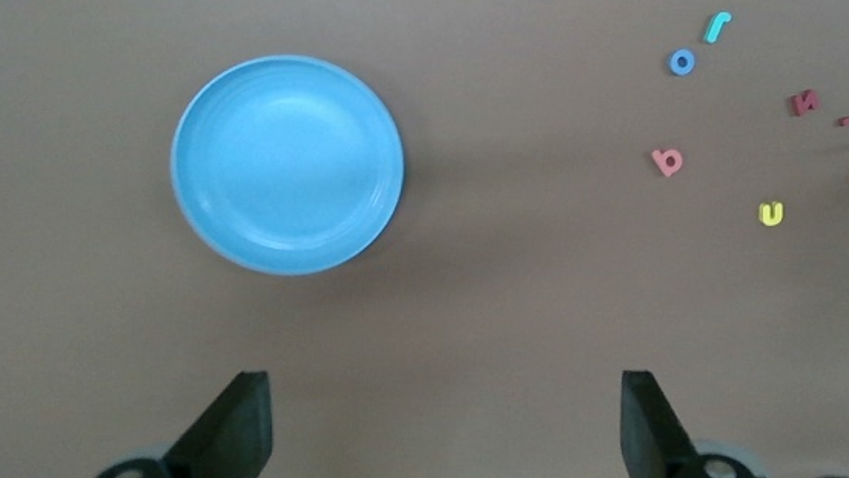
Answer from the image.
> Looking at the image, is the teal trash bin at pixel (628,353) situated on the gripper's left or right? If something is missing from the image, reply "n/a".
n/a
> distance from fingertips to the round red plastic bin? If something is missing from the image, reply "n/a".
n/a
